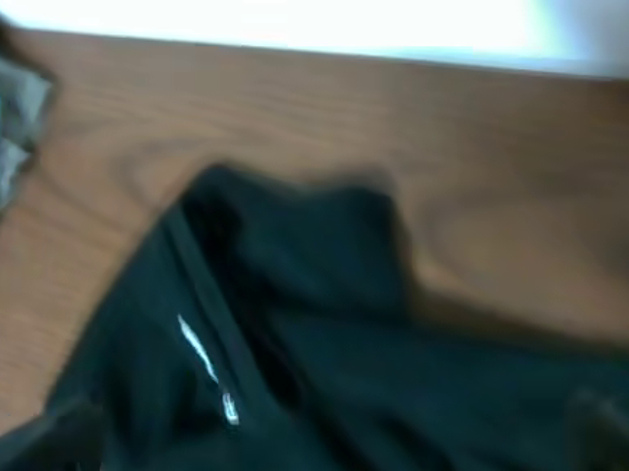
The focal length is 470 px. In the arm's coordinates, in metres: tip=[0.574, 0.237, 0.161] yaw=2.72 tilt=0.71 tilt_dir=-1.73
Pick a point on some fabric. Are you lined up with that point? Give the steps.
Fabric: at (300, 406)
Going straight down, the gripper lands at: (396, 399)
Error right in the image ≈ -0.053 m
Error up in the image ≈ -0.005 m
Image right, in the arm's axes = (cos(yaw), sin(yaw)) = (cos(2.72), sin(2.72)) = (-0.912, 0.409)
Image up, in the arm's axes = (-sin(yaw), cos(yaw)) = (-0.409, -0.912)
Move = error right · image right + error up · image up = -0.053 · (-0.912, 0.409) + (-0.005) · (-0.409, -0.912) = (0.050, -0.017) m
Goal = tip + move = (0.574, 0.237) + (0.050, -0.017) = (0.624, 0.220) m
Length of the move = √(0.050² + (-0.017)²) = 0.053 m
Lined up (within 0.02 m)? 0.053 ≥ 0.02, so no
